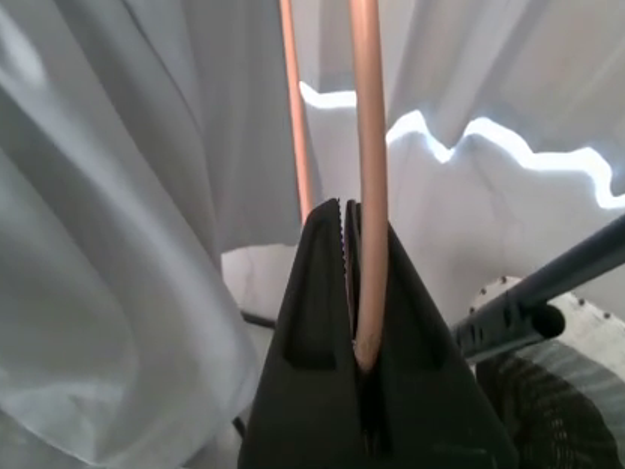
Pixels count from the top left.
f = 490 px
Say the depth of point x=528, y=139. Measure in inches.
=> 49.8
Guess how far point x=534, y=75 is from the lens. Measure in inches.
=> 42.3
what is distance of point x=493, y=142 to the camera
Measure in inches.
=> 51.1
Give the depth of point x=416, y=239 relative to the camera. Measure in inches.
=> 47.5
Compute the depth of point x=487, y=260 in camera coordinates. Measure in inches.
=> 46.8
